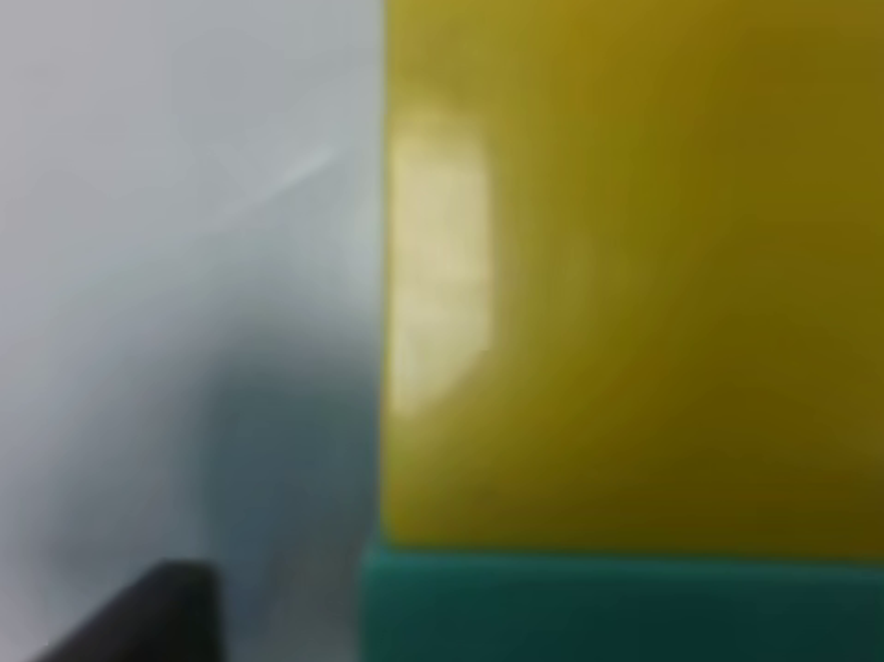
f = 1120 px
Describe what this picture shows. A blurry close-up shows a shiny yellow object directly above a teal one, next to a pale grey surface with a shadow on it and a dark shape in the lower left corner.
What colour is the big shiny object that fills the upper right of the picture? It is yellow.
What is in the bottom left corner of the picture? A blurry black shape, possibly a gripper finger
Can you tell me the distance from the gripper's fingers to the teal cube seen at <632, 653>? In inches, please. 0.9 in.
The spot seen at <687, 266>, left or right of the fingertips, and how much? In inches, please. 0.4 in right.
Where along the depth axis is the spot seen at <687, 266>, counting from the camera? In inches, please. 3.6 in.
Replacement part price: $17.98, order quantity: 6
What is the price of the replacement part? The replacement part costs $17.98.
